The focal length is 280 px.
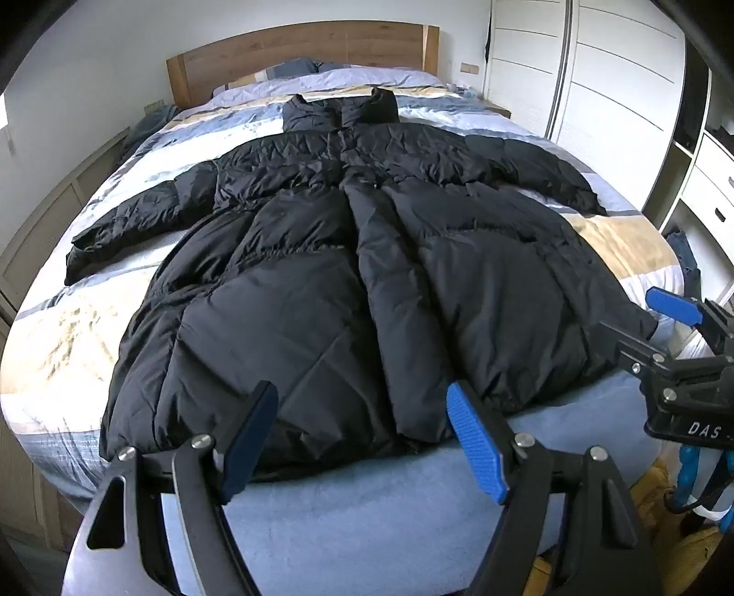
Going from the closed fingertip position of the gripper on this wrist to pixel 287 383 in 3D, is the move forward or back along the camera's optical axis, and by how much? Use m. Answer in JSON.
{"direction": "forward", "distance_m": 0.028}

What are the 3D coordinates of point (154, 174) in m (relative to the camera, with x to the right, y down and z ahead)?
(-0.588, -0.379, 0.560)

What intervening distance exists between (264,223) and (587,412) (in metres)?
0.368

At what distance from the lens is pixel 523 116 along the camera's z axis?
1.396m

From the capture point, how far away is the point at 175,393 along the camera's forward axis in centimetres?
14.1

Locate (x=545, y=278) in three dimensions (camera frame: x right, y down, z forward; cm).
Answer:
(17.3, -2.9, 22.6)

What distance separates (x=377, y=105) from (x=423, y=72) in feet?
4.127

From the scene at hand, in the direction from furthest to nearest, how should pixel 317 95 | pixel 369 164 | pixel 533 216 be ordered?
pixel 317 95, pixel 369 164, pixel 533 216

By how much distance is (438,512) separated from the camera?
0.500 feet

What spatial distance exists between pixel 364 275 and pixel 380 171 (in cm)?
24.9

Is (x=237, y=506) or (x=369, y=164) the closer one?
(x=237, y=506)

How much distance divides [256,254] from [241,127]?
2.727 ft

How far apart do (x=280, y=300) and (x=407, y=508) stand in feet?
0.571

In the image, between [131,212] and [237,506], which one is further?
[131,212]

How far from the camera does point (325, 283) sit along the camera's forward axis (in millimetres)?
205

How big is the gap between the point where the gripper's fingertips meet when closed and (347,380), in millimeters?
34

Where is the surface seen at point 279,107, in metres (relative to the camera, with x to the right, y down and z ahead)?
(-0.339, -0.808, 0.880)

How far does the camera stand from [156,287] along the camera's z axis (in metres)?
0.235

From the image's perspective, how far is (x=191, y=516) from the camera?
0.040 m

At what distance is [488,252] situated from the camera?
23.7cm

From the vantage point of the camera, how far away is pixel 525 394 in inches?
6.79

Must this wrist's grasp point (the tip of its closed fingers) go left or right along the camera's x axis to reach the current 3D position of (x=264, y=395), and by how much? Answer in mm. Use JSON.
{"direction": "left", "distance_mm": 36}

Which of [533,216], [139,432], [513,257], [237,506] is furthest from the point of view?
[533,216]

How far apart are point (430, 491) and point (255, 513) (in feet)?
0.413

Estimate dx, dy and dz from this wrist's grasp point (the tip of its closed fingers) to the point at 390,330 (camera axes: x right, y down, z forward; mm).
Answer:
(17, -21, 51)

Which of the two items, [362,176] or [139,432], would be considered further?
[362,176]

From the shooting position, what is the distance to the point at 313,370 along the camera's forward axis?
6.45 inches
